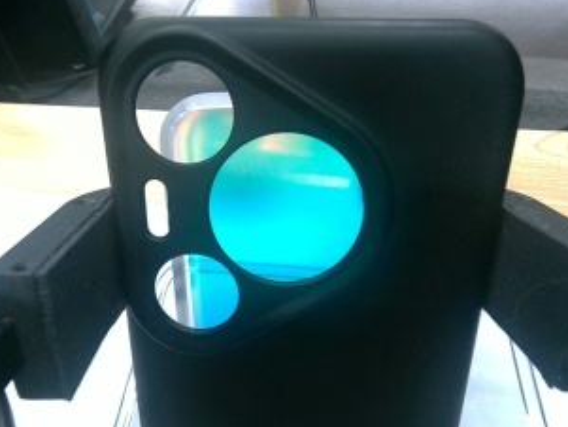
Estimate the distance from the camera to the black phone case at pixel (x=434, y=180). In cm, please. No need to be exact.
8
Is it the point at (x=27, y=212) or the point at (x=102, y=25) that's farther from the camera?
point at (x=102, y=25)
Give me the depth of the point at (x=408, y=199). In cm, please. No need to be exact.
8
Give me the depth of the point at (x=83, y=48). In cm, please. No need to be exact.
134
